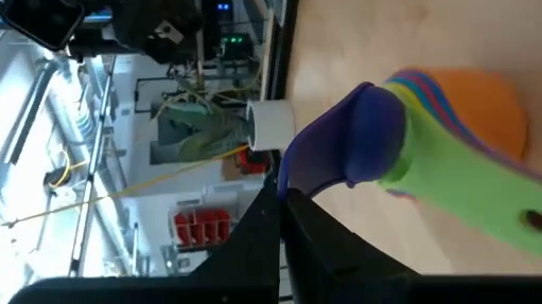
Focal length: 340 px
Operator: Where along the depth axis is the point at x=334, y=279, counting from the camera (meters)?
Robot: The point at x=334, y=279 sits about 0.058 metres away.
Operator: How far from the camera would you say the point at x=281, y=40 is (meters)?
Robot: Looks like 0.620 metres.
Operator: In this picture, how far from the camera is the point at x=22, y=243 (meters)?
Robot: I'd estimate 3.293 metres.
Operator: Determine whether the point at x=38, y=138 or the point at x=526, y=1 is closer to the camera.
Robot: the point at x=526, y=1
